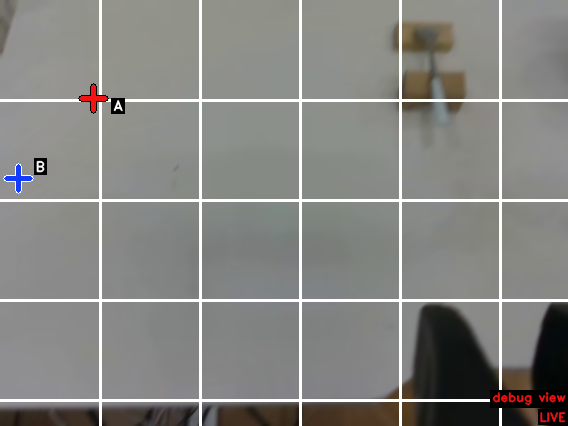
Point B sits 562 mm from the camera.
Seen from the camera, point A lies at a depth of 605 mm.
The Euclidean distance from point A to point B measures 119 mm.
